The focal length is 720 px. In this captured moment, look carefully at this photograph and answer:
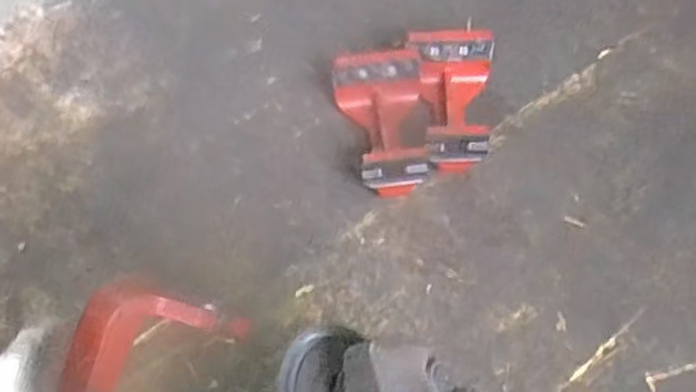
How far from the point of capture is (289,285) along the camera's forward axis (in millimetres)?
774

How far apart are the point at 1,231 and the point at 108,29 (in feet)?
1.12

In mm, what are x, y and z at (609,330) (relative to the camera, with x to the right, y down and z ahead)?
(266, 137, 733)

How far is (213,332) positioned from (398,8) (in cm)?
55.8

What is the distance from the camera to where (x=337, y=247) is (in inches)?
31.40

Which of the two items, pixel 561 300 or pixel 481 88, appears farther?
pixel 481 88

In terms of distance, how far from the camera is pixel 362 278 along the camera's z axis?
2.554 ft

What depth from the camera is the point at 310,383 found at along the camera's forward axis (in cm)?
71.2

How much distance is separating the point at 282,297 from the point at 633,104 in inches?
19.78

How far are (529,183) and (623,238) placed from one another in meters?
0.12

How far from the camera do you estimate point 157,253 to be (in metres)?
0.81

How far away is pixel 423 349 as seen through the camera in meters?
0.73

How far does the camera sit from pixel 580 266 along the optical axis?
0.78m

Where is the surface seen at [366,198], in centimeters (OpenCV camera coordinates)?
(2.1, 0.3, 83.0)

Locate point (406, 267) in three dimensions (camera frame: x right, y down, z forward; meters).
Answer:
(0.064, 0.078, 0.786)

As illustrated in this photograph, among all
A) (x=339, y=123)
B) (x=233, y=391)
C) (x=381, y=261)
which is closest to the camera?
(x=233, y=391)

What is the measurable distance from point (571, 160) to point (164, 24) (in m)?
0.59

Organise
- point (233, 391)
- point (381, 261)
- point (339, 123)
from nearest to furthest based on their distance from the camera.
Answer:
point (233, 391)
point (381, 261)
point (339, 123)

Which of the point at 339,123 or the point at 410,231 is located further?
the point at 339,123

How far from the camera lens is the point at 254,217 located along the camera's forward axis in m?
0.83

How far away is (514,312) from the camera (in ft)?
2.45

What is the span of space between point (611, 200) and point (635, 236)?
0.168 feet
